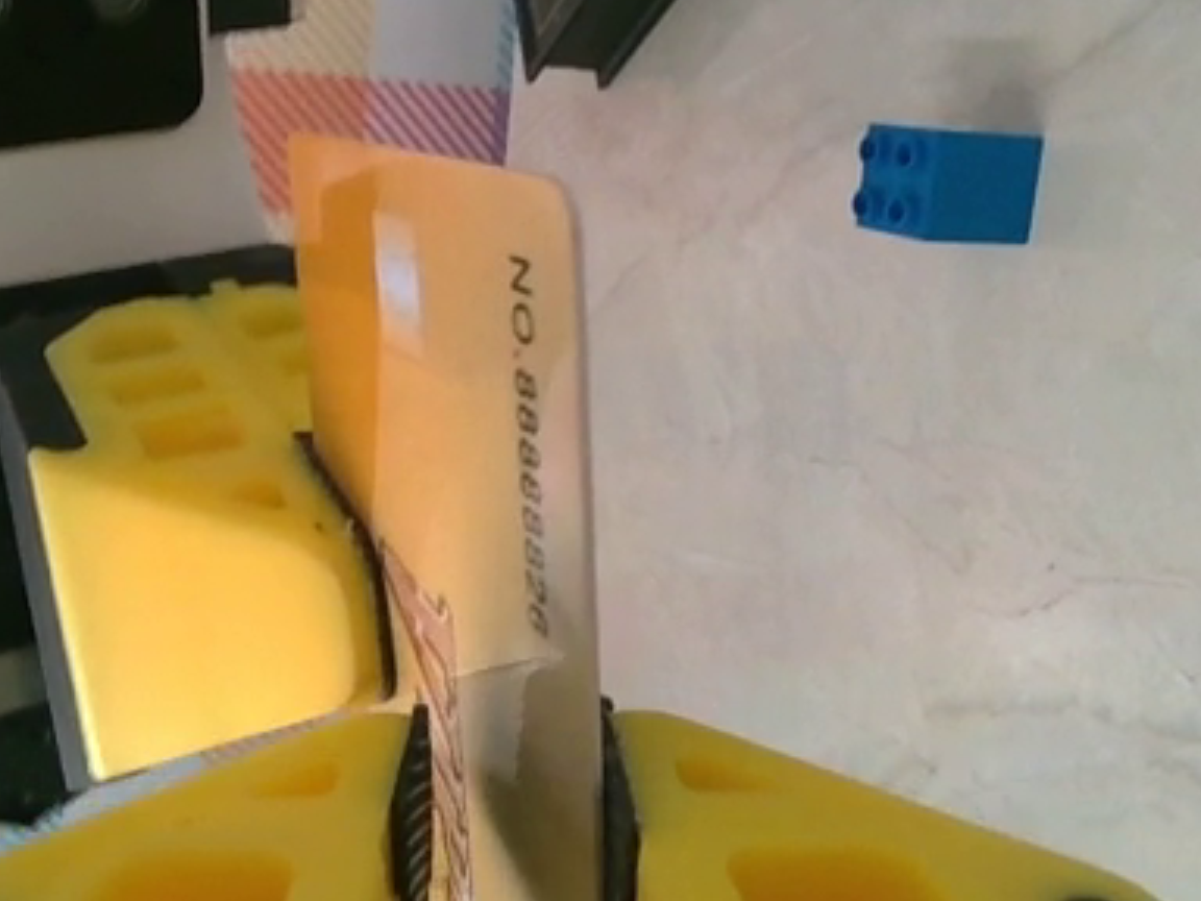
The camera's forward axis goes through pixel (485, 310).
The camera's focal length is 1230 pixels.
Query: Identify the thin tan credit card and give its position relative to the camera as x, y, z in metres, using the axes x right, y down, z forward.
Result: (-0.003, -0.001, 0.085)
